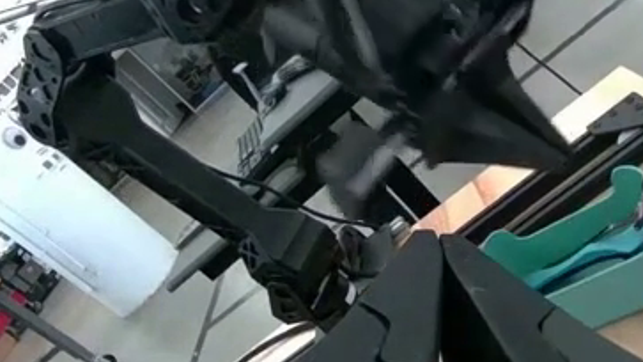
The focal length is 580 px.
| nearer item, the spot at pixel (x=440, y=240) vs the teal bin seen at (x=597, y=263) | The spot at pixel (x=440, y=240) |
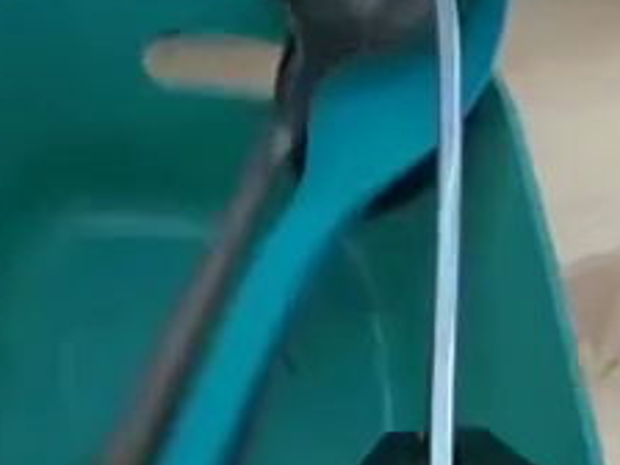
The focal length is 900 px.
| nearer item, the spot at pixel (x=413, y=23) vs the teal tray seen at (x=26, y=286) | The spot at pixel (x=413, y=23) |
